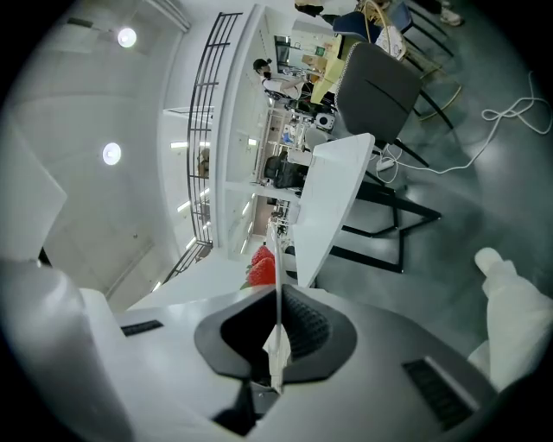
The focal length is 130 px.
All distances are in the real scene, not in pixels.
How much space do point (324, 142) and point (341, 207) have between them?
1.03 metres

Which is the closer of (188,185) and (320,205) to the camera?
(320,205)

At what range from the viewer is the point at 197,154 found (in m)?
3.40

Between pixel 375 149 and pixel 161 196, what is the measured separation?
603.5 centimetres

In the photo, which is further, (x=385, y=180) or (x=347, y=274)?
(x=347, y=274)

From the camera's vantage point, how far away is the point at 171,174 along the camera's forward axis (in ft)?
14.91

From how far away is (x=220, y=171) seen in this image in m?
3.26

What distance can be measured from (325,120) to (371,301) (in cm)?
348.1

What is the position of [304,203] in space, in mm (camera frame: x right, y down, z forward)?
(183, -131, 923)

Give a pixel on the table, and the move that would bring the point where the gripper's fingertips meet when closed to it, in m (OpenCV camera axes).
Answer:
[333,199], offset (0.210, -0.135, 0.361)

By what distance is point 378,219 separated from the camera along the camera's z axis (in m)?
1.03

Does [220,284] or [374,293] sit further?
[220,284]

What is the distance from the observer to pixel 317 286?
1914 mm

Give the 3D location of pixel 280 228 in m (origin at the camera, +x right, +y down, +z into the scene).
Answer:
(0.072, 0.420, 7.876)

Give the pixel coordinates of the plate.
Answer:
[275, 258]

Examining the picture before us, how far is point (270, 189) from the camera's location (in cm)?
341.9

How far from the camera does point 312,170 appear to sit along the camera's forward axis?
85.0cm

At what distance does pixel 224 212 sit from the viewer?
3.89m

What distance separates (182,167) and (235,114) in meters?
4.20
